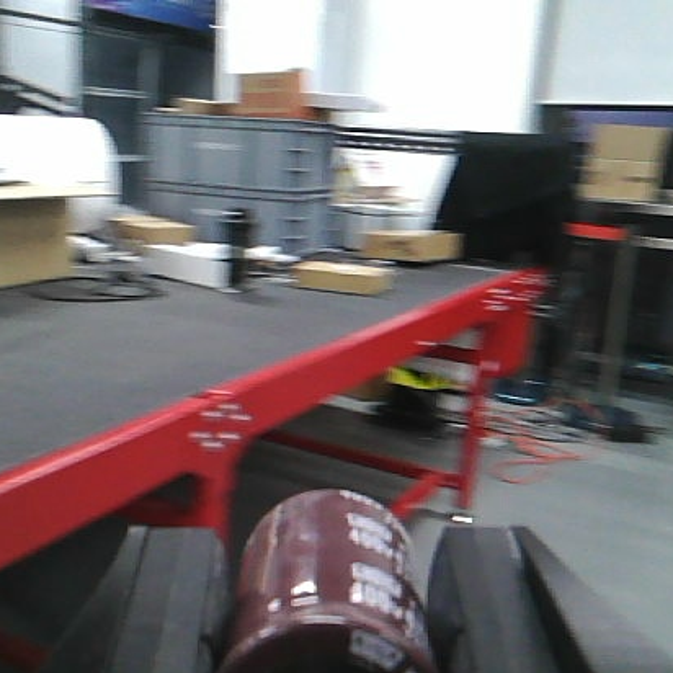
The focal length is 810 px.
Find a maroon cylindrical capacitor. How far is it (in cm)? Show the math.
Position in the image: (337, 605)
Edge pixels: (226, 636), (427, 636)
Size in the image = 427 - 226 = 201 px
Physical size ≈ 2.5 cm
Depth = focal length × physical size / size in the image = 810 × 2.5 / 201 = 10.1 cm
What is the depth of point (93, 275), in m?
2.101
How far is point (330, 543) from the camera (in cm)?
11.6
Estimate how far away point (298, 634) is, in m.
0.097
